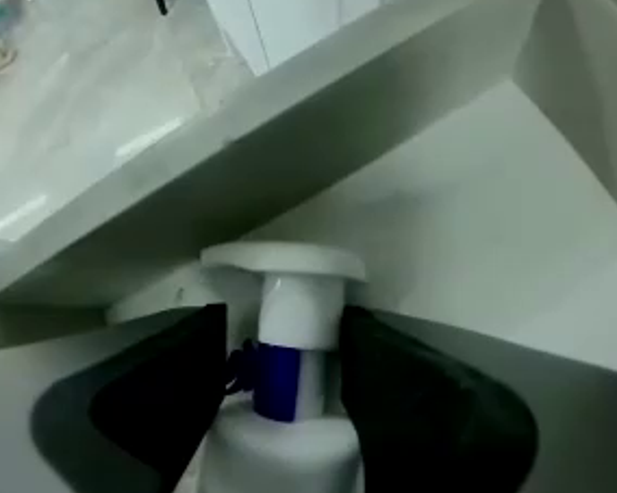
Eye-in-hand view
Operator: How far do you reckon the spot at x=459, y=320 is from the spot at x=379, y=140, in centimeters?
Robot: 6.4 centimeters
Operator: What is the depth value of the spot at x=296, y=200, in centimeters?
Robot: 11.7 centimeters
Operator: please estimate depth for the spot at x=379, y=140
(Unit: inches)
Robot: 4.1 inches
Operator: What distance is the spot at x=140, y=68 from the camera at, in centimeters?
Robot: 82.0 centimeters
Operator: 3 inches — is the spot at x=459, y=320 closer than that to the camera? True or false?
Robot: false
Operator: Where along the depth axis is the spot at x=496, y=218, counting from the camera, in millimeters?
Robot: 105 millimeters
